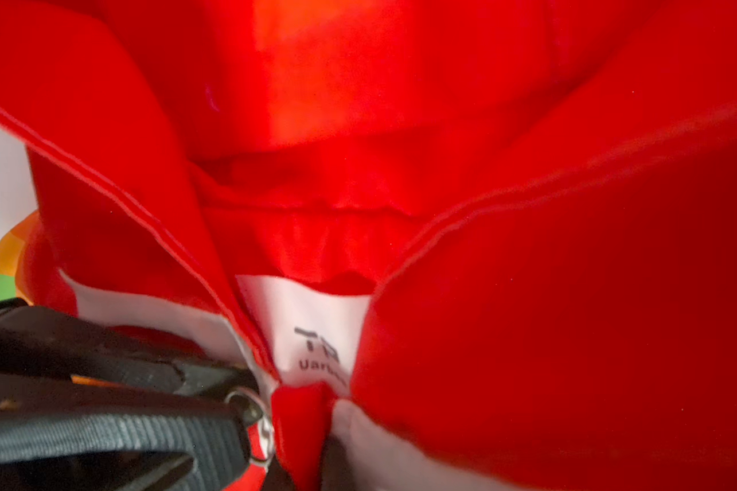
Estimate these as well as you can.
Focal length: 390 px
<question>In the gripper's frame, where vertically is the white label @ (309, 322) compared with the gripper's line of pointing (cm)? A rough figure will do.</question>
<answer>3 centimetres up</answer>
